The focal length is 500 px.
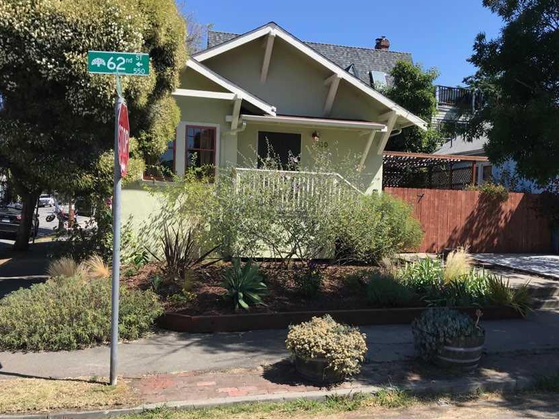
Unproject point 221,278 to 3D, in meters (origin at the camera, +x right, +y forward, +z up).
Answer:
(-1.09, 9.39, -1.30)

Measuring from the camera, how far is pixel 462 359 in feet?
19.1

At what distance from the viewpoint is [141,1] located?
8.51 metres

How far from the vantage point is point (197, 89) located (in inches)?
502

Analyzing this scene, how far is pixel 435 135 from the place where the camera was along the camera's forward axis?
874 inches

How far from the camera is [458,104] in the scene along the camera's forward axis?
2942cm

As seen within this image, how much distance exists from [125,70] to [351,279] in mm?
5763

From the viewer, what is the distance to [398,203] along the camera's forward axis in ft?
37.4

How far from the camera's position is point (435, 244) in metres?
14.5

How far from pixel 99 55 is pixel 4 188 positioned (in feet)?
42.6

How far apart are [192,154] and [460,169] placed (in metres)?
10.5

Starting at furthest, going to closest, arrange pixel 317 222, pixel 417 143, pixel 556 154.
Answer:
pixel 417 143 > pixel 317 222 > pixel 556 154

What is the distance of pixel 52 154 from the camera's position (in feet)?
27.7

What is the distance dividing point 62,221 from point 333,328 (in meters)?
10.6

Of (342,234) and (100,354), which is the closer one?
(100,354)

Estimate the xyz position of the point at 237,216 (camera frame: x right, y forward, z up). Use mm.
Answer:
(-716, 8552, -127)

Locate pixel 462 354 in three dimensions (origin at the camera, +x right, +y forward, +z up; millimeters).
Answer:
(2168, 5812, -1715)

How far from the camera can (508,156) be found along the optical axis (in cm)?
795

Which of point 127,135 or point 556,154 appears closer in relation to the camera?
point 127,135

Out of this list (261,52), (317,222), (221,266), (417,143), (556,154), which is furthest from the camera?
(417,143)

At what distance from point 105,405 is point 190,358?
5.16 ft

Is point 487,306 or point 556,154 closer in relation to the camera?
point 556,154

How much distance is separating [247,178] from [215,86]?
4.46m
